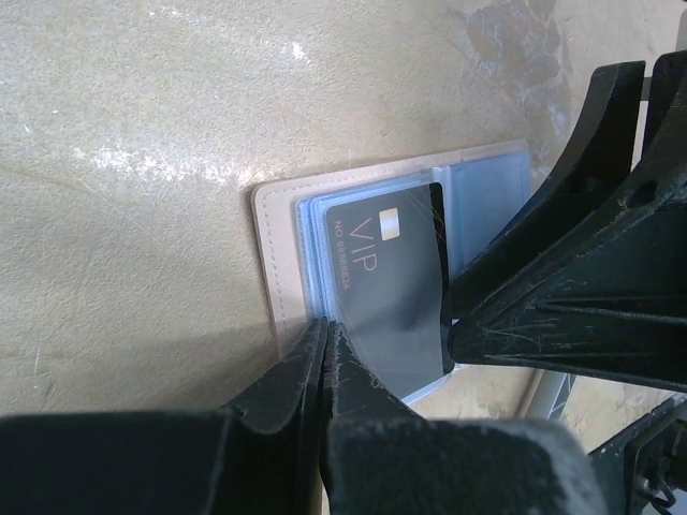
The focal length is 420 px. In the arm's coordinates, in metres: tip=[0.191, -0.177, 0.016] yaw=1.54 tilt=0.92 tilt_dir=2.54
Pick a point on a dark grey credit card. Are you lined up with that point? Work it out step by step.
Dark grey credit card: at (388, 238)
Going straight down, the gripper lands at: (316, 325)
Error right in the picture ≈ 0.030 m
Error up in the picture ≈ 0.031 m
Picture right, in the arm's axes = (cos(yaw), sin(yaw)) = (cos(1.54), sin(1.54)) = (0.031, 1.000)
Picture up, in the arm's axes = (-sin(yaw), cos(yaw)) = (-1.000, 0.031)
Move = error right · picture right + error up · picture up = 0.030 · (0.031, 1.000) + 0.031 · (-1.000, 0.031) = (-0.030, 0.031) m
Goal = tip + move = (0.191, -0.177) + (-0.030, 0.031) = (0.161, -0.146) m
Length of the move = √((-0.030)² + 0.031²) = 0.043 m
Lined up (within 0.02 m)? 0.043 ≥ 0.02, so no
